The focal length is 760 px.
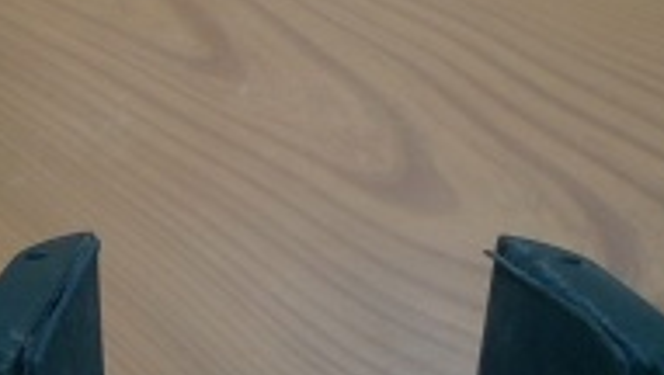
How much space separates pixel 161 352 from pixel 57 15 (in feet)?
0.433

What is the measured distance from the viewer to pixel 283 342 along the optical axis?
17.3 cm

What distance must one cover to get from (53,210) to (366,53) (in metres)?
0.104

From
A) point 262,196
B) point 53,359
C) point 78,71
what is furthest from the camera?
point 78,71

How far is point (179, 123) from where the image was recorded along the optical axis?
0.216 metres

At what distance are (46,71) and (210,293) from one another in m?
0.098

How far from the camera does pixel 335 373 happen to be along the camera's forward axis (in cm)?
16.8

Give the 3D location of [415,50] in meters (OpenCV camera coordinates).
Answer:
(0.024, -0.040, 0.237)

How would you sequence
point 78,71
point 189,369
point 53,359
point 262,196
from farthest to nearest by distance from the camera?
point 78,71 > point 262,196 > point 189,369 > point 53,359

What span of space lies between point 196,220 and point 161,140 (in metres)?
0.031

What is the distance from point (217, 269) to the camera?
18.5 centimetres

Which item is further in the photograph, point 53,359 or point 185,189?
point 185,189

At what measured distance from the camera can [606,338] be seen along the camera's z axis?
0.081m

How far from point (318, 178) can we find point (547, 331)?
11.8 centimetres

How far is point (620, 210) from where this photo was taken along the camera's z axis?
0.657ft

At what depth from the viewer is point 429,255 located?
189 millimetres

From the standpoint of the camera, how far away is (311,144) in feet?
0.695

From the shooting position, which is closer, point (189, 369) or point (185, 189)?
point (189, 369)

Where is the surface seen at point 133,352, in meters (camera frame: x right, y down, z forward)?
(-0.046, 0.038, 0.169)

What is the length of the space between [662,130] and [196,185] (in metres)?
0.125

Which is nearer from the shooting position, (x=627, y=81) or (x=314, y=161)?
(x=314, y=161)

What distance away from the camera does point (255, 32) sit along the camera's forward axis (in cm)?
24.1

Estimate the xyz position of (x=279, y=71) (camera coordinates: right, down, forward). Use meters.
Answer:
(-0.016, -0.034, 0.230)
